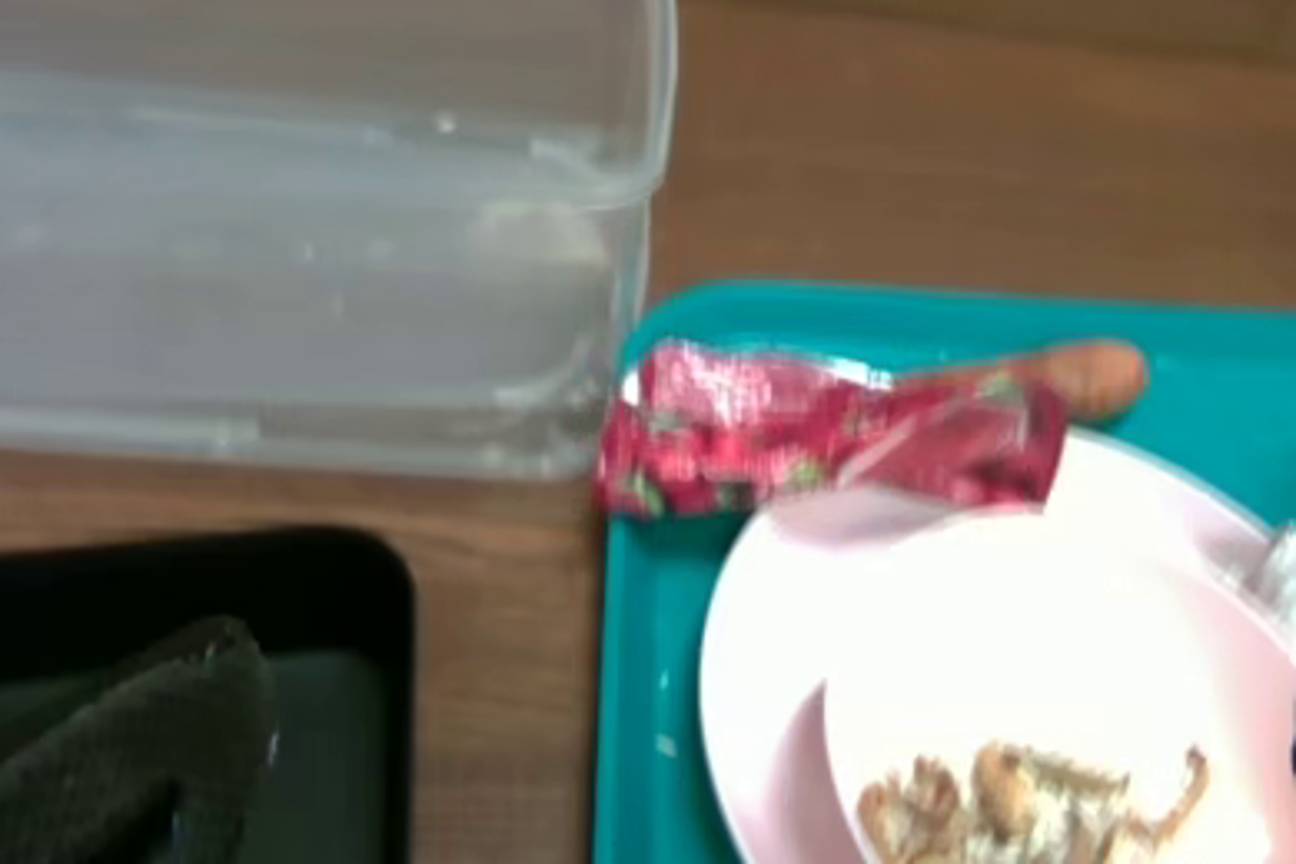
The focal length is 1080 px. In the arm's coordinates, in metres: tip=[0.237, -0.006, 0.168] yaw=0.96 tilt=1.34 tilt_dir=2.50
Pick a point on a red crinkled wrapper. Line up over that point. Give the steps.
Red crinkled wrapper: at (752, 427)
Where the gripper would land: below the image
Offset right in the image ≈ 0.011 m
Offset up in the image ≈ 0.160 m
Image right, in the arm's axes = (cos(yaw), sin(yaw)) = (cos(0.96), sin(0.96)) = (0.574, 0.819)
Image up, in the arm's axes = (-sin(yaw), cos(yaw)) = (-0.819, 0.574)
Move = offset right × image right + offset up × image up = 0.011 × (0.574, 0.819) + 0.160 × (-0.819, 0.574) = (-0.125, 0.101) m
New position = tip + move = (0.237, -0.006) + (-0.125, 0.101) = (0.112, 0.095) m
Length of the move = √((-0.125)² + 0.101²) = 0.161 m
Lined up already (within 0.02 m)? 0.161 ≥ 0.02, so no
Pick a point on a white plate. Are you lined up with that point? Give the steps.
White plate: at (802, 556)
Where the gripper would land: below the image
Offset right in the image ≈ 0.030 m
Offset up in the image ≈ 0.136 m
Image right, in the arm's axes = (cos(yaw), sin(yaw)) = (cos(0.96), sin(0.96)) = (0.574, 0.819)
Image up, in the arm's axes = (-sin(yaw), cos(yaw)) = (-0.819, 0.574)
Move = offset right × image right + offset up × image up = 0.030 × (0.574, 0.819) + 0.136 × (-0.819, 0.574) = (-0.094, 0.103) m
New position = tip + move = (0.237, -0.006) + (-0.094, 0.103) = (0.143, 0.097) m
Length of the move = √((-0.094)² + 0.103²) = 0.139 m
Lined up (within 0.02 m)? 0.139 ≥ 0.02, so no
